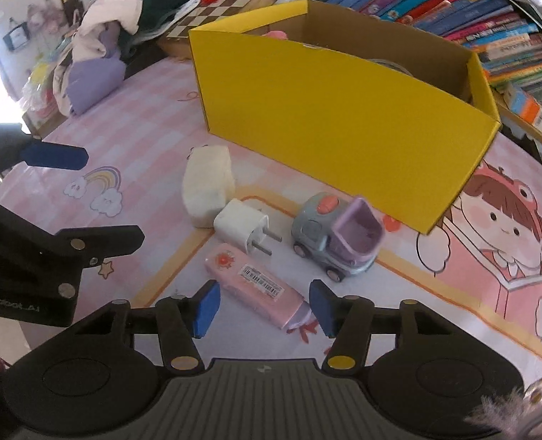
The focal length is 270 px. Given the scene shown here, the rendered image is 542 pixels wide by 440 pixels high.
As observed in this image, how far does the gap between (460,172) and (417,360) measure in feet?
0.45

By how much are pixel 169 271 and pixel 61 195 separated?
0.600ft

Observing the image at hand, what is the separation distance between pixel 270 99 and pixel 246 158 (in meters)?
0.07

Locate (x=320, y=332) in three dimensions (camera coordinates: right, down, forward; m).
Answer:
(0.032, 0.072, 0.159)

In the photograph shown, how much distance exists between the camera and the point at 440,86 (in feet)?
0.84

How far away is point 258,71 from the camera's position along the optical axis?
179 mm

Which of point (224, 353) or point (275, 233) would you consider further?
point (275, 233)

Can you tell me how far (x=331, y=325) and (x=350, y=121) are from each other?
132mm

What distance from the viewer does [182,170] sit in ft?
0.80

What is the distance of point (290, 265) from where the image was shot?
186 mm

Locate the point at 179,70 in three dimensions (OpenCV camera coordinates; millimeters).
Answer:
(-155, -258, 386)

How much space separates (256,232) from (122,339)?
0.413 ft

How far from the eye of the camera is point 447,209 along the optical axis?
0.17m

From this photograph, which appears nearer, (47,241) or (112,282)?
(47,241)

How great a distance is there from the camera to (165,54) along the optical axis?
43.0 centimetres

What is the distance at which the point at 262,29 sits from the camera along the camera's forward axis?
0.24 metres

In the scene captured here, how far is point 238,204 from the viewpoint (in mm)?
186

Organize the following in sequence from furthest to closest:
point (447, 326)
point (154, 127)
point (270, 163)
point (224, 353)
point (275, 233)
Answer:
1. point (154, 127)
2. point (270, 163)
3. point (275, 233)
4. point (224, 353)
5. point (447, 326)

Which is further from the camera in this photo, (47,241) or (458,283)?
(458,283)

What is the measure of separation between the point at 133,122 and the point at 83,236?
10.13 inches

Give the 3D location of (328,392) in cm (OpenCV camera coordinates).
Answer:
(1.2, 3.6, 4.7)

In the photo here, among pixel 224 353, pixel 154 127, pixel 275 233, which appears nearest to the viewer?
pixel 224 353

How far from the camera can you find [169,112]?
1.000 feet
